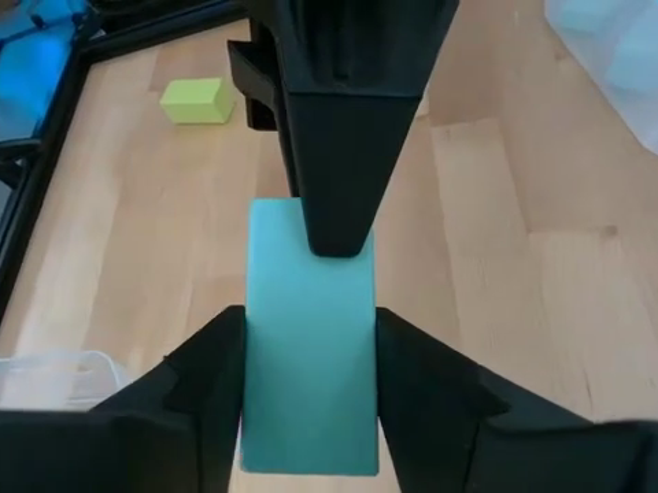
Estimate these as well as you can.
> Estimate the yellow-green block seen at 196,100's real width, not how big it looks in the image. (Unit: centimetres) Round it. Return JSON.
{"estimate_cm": 4}
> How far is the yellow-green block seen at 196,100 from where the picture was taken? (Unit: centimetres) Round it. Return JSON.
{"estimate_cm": 41}
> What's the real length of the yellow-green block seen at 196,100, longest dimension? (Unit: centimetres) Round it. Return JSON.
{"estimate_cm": 7}
